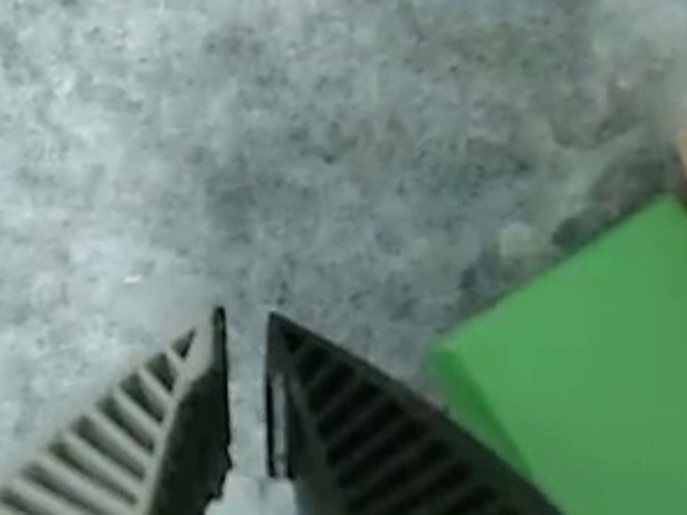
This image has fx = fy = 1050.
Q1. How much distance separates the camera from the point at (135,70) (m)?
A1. 0.123 meters.

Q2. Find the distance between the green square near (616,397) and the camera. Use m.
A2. 0.112 meters.

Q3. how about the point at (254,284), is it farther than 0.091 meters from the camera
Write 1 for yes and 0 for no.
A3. 1

